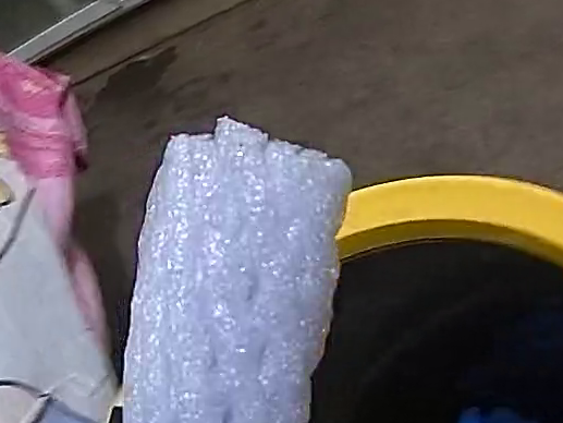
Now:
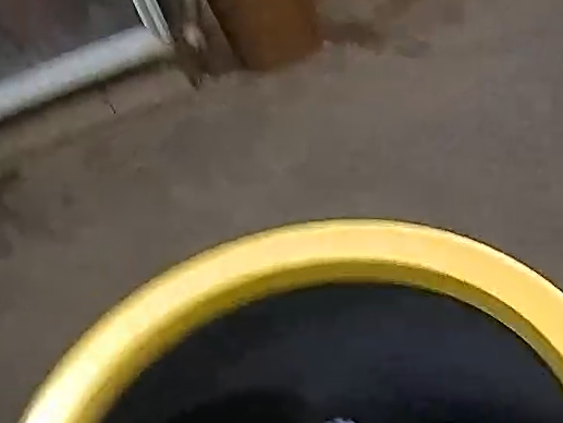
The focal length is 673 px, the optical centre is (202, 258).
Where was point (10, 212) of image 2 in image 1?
[168, 94]
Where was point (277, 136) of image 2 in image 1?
[435, 5]
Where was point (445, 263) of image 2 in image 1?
out of view
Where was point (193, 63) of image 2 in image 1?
out of view
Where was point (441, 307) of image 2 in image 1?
out of view
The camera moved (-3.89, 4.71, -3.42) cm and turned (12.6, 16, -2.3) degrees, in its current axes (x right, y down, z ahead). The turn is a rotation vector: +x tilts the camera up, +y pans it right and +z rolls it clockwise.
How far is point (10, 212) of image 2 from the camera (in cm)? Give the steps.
Match in image 1: (168, 94)
Lens distortion: too large to triangulate
Estimated depth: about 132.9 cm
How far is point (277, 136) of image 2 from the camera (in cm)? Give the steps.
Match in image 1: (435, 5)
Lens distortion: too large to triangulate
Estimated depth: about 119.0 cm
